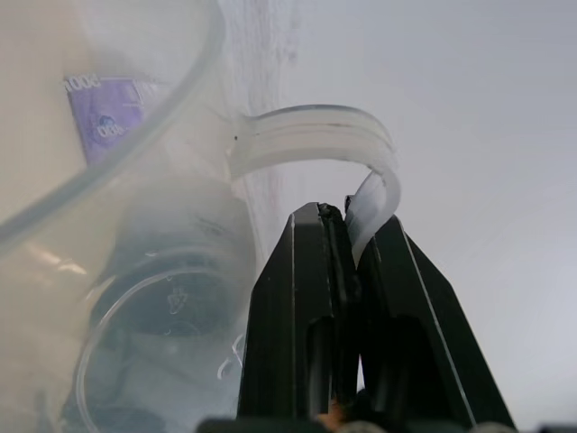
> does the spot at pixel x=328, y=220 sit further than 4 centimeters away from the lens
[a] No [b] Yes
[b] Yes
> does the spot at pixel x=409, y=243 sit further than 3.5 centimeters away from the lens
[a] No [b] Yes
[b] Yes
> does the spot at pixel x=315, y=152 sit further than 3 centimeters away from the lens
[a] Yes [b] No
[a] Yes
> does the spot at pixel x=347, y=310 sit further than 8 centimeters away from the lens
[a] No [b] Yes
[a] No
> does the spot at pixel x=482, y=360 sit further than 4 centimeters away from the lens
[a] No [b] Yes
[b] Yes
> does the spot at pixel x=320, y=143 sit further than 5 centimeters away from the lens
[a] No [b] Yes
[b] Yes
